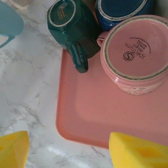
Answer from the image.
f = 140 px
The sideways correction needed to align the end effector with the dark blue mug at (x=124, y=9) is 8 centimeters right.
The forward offset of the dark blue mug at (x=124, y=9) from the gripper's fingertips along the approach axis is 15 centimeters.
As shown by the wrist cam, the gripper reaches the dark blue mug at (x=124, y=9) in aim by moving up.
